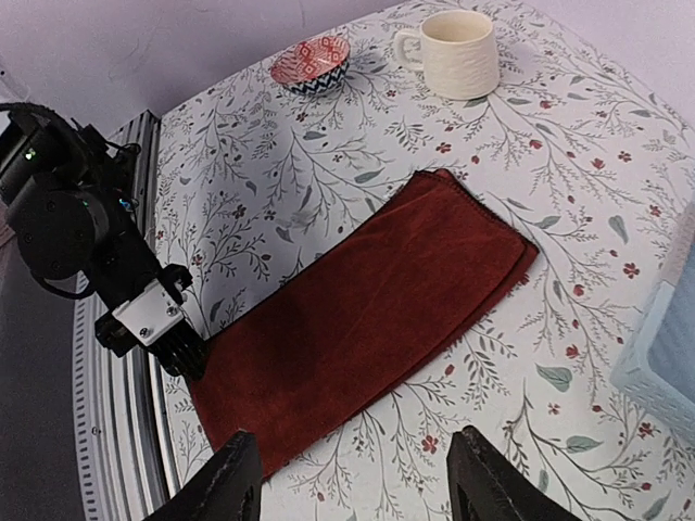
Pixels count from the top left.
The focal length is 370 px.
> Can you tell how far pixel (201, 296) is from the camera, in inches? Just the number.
15
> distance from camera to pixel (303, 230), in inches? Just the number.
15
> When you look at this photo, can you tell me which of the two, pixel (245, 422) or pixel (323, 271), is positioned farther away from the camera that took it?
pixel (323, 271)
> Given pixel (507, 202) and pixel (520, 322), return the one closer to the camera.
pixel (520, 322)
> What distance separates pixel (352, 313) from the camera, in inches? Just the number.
13
